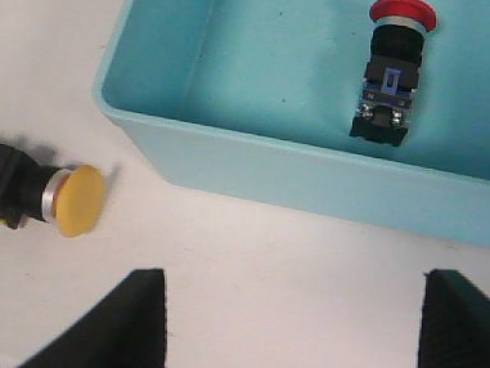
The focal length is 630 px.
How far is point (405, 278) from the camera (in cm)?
35.2
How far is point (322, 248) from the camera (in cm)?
35.7
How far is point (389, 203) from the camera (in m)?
0.312
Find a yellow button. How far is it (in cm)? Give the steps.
Pixel: (79, 200)
Opposite edges: (72, 236), (86, 165)
Span in pixels = √((86 - 72)² + (236 - 165)²) = 72 px
True span ≈ 3.9 cm
Distance from the camera = focal length × true span / span in pixels = 630 × 3.9 / 72 = 34.1 cm
